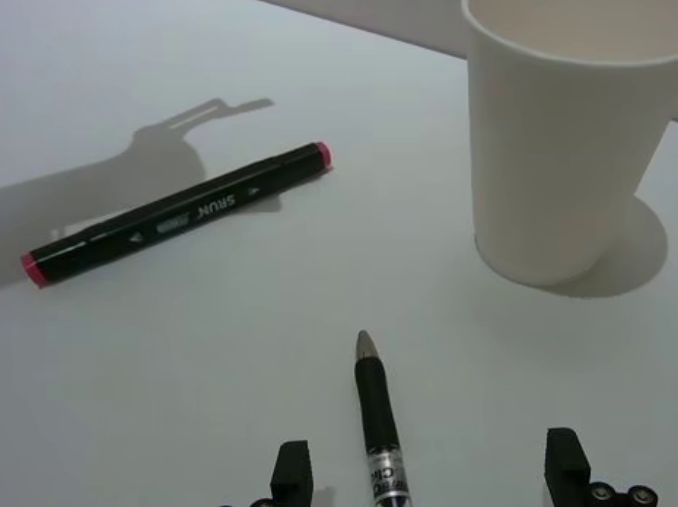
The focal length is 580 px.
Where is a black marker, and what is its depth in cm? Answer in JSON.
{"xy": [182, 211], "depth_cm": 28.3}
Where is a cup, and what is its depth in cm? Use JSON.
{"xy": [546, 158], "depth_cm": 20.7}
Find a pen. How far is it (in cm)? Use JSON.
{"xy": [381, 439], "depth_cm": 20.5}
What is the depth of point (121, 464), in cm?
21.0
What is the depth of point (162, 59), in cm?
40.9
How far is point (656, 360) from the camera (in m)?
0.25
